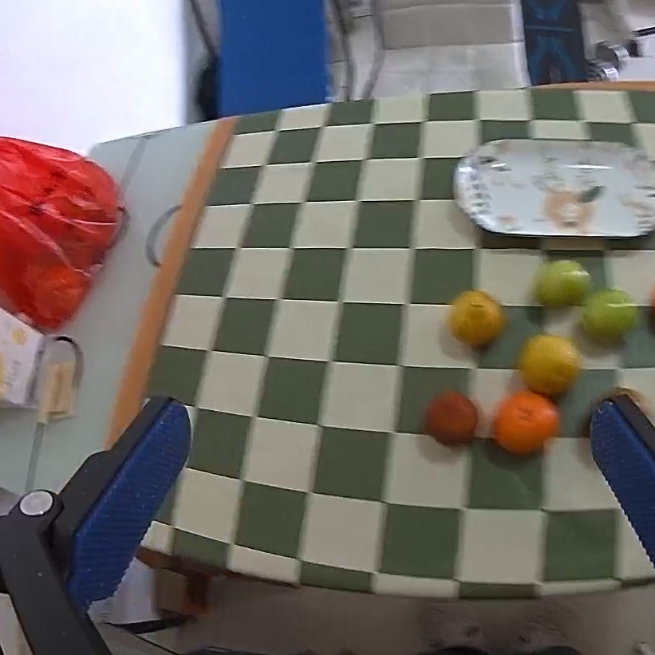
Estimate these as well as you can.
Query: Should I tell someone to clear more table space for the bright orange at (524, 424) than for the oval flower-patterned plate at (519, 187)?
Options: no | yes
Result: no
Query: Suppose a drawer is sized exactly for the bright orange at (524, 424). Could the oval flower-patterned plate at (519, 187) go in it?
Options: yes | no
Result: no
